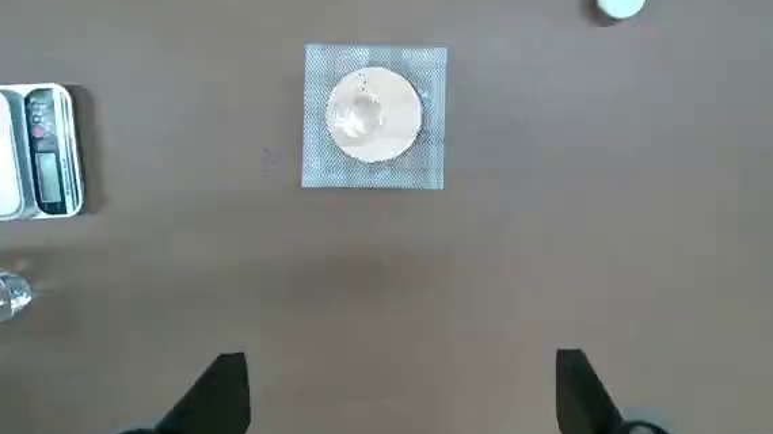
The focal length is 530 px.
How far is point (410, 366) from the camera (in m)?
0.616
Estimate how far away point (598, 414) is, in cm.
10.7
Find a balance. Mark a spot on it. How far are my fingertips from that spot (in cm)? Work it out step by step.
Where the fingertips would meet: pixel (406, 354), depth ≈ 15.6 cm
Balance: pixel (41, 167), depth ≈ 57.5 cm
Forward = object depth − fingertip depth = 57.5 − 15.6 = 41.9 cm
Right of the fingertips ≈ -42.7 cm
Down from the fingertips ≈ -5.8 cm
Straight-line distance = √(forward² + right² + down²) = √(41.9² + (-42.7)² + (-5.8)²) = 60.1 cm
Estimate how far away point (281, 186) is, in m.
0.598
